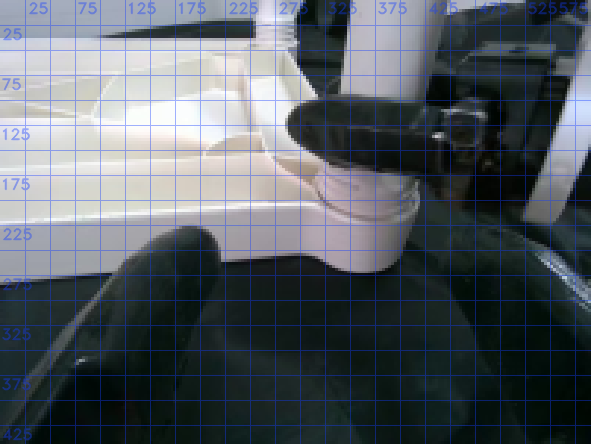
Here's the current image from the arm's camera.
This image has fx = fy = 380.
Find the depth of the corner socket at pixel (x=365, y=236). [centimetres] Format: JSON {"result_cm": 15.6}
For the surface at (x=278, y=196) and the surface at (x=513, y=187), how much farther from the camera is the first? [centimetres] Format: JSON {"result_cm": 5.7}
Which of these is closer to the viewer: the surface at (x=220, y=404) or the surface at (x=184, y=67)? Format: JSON {"result": "surface at (x=220, y=404)"}
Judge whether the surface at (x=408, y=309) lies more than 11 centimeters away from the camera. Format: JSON {"result": true}
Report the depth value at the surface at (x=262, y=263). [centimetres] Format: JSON {"result_cm": 17.7}
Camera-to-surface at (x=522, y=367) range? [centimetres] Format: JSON {"result_cm": 6.9}
